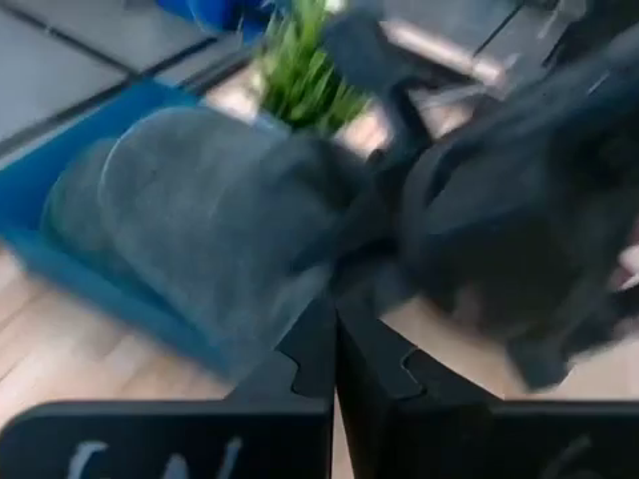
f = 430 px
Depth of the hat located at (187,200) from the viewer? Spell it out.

twenty-four centimetres

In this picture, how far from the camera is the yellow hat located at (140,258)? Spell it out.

no yellow hat in this image

